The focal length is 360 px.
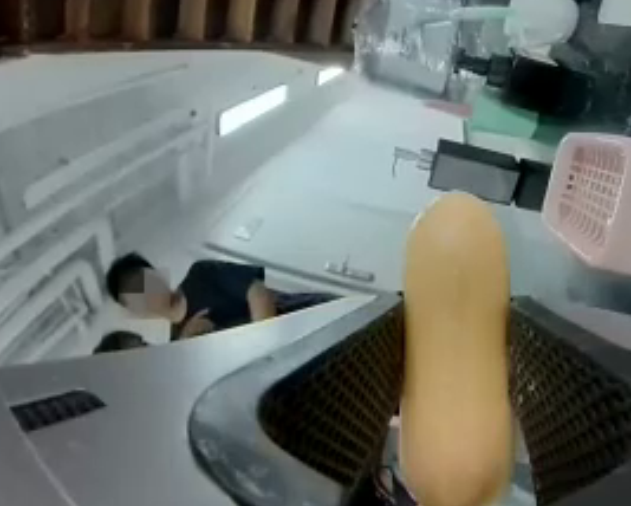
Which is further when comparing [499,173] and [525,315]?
[499,173]

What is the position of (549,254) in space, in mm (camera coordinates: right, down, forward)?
(224, 15, 310)

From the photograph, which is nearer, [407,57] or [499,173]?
[499,173]

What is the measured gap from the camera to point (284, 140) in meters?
3.703

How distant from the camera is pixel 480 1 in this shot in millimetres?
1007

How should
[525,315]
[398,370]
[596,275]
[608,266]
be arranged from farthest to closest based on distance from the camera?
[596,275]
[608,266]
[398,370]
[525,315]

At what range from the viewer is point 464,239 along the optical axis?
102 mm

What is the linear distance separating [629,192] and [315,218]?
2746mm

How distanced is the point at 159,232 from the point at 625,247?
9.033 ft

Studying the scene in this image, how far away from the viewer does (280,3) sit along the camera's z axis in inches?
71.36

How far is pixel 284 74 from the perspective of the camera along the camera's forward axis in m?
3.755

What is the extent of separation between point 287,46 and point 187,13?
2.030 feet

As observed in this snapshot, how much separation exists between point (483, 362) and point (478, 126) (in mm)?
407

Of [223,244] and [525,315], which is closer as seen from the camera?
[525,315]

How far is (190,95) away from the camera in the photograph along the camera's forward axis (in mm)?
2426

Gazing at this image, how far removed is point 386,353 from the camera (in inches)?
4.38

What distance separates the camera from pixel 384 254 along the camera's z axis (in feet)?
8.562

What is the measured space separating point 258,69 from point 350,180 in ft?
4.432

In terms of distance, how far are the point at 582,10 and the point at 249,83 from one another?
324.1cm

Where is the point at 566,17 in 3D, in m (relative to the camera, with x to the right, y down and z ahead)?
(0.268, -0.253, 0.268)

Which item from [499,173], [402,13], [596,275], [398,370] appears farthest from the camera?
[402,13]

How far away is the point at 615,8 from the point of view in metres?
0.191

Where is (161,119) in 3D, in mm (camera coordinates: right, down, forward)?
(-997, -754, 2225)
